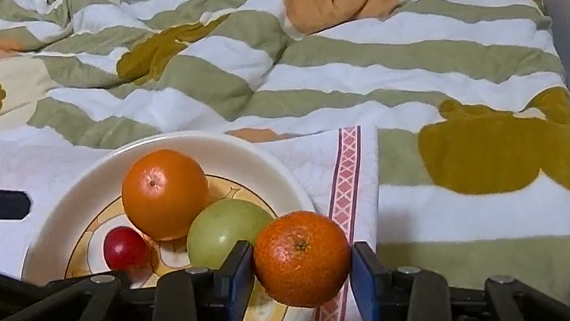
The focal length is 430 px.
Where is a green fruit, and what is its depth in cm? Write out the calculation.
Pixel: (222, 230)
Edges: (187, 254), (259, 206)
Apparent size = √((259 − 187)² + (254 − 206)²) = 87 px
True size ≈ 4.9 cm
Distance = focal length × true size ÷ apparent size = 430 × 4.9 ÷ 87 = 24.2 cm
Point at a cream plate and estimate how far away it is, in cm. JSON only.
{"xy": [63, 221], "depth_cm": 27.3}
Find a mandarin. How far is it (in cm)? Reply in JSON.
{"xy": [301, 259], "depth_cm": 12.6}
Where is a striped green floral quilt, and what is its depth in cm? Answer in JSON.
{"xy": [293, 37], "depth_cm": 72.9}
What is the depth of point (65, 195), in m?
0.277
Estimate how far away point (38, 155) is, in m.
0.374
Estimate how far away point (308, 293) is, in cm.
12.6
